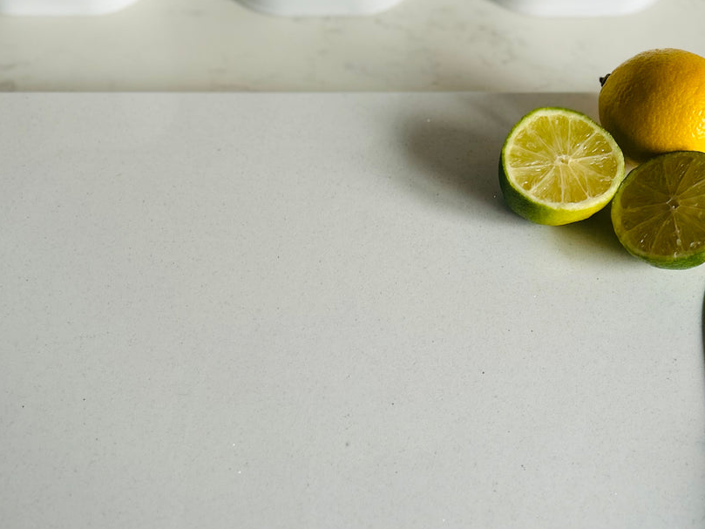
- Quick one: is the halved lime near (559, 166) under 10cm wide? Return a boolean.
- True
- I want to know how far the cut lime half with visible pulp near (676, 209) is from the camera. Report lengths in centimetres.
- It's roughly 52.1cm from the lens.
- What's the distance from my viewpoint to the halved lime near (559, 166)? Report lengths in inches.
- 21.1in from the camera.
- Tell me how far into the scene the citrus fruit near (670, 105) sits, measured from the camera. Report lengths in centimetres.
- The camera is 52.8cm from the citrus fruit near (670, 105).
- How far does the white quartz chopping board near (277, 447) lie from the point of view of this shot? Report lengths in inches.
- Its depth is about 19.9in.
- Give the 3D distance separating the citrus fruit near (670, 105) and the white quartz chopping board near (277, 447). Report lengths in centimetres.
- 22.7cm
